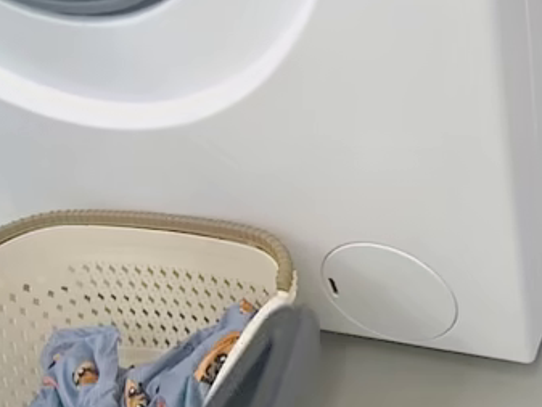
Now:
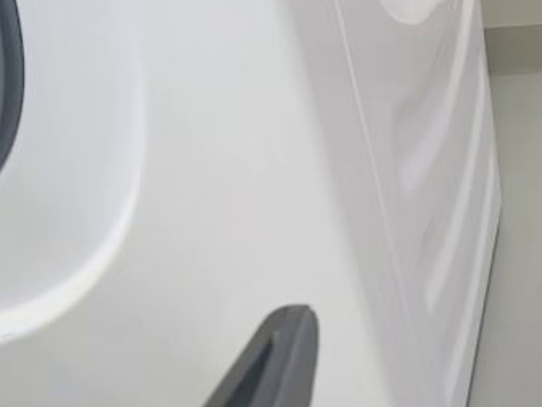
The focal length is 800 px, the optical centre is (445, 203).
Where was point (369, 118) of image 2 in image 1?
out of view
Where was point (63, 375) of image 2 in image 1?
[233, 159]
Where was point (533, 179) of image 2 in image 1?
out of view
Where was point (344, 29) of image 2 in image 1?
out of view
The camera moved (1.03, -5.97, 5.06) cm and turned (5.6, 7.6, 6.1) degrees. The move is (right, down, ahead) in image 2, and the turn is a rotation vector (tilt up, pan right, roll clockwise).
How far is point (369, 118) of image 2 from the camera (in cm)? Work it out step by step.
Match in image 1: out of view, so can't triangulate
Depth ~ 39.4 cm
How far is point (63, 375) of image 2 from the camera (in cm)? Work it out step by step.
Match in image 1: (233, 159)
Lens distortion: small
Corrected for the turn = (233, 159) rotated by (-5.6, -7.6, -6.1) degrees = (115, 267)
Shift in y = 267 - 375 = -108 px
Pixels from centre = 267 - 203 = 64 px
Depth = (focal length * move down - pixels from centre * move ahead) / shift = (800 * (-5.97) - 64 * 5.06) / (-108) = (-4776 - 323.84) / (-108) = -5099.84 / (-108) = 47.2 cm
